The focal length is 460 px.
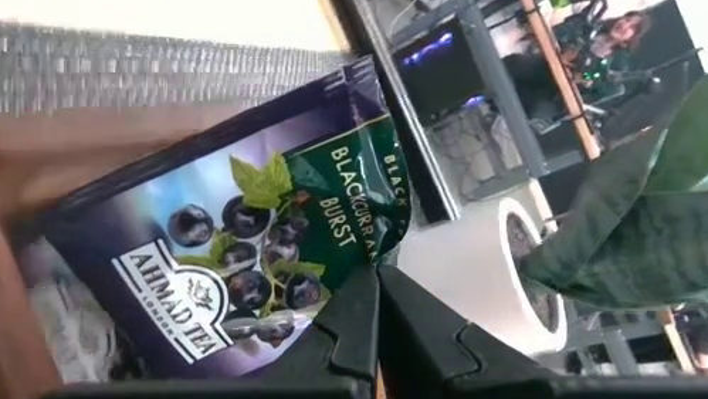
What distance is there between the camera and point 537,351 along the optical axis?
27.4cm

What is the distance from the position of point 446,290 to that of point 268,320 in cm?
18.2

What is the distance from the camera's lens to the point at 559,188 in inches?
138.40

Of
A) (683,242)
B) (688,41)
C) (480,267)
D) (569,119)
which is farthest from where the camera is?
(688,41)

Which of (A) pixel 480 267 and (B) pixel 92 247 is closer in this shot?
(B) pixel 92 247

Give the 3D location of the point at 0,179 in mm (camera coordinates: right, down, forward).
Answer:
(-67, -4, 84)

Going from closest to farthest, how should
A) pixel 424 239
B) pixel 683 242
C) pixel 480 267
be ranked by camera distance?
pixel 683 242 < pixel 480 267 < pixel 424 239

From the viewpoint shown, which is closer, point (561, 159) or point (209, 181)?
point (209, 181)

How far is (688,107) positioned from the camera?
9.31 inches

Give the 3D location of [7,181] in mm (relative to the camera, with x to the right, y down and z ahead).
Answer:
(-67, -4, 85)

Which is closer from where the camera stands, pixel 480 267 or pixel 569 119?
pixel 480 267

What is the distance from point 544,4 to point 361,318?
271.4cm

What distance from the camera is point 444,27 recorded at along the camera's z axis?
242.5 centimetres

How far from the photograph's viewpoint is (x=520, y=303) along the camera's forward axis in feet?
0.829

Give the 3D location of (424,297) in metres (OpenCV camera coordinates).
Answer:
(0.013, 0.018, 0.086)

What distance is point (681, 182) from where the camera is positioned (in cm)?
21.6

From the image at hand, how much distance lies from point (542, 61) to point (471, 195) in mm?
855

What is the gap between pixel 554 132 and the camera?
2.468 meters

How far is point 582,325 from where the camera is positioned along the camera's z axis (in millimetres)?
2959

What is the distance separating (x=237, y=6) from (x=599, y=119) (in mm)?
2680

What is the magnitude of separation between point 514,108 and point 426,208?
7.277 ft

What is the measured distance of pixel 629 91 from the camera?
9.265ft
